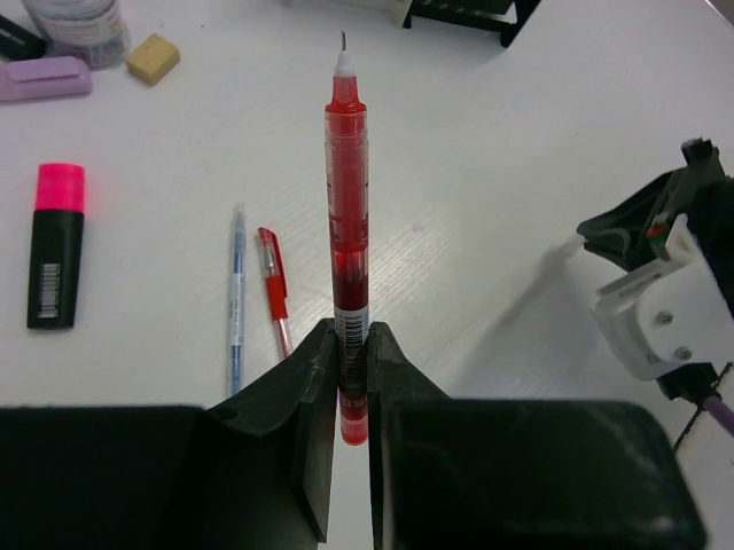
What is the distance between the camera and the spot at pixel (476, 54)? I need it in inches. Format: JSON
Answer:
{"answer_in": 16.5}
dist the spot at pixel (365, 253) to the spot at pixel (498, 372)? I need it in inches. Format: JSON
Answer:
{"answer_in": 9.7}
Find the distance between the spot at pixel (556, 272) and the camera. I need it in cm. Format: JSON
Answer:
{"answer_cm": 36.8}
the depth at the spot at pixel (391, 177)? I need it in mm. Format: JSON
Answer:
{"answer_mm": 356}
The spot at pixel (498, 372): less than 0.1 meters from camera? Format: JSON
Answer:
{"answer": false}
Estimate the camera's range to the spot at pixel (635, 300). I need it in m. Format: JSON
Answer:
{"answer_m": 0.189}
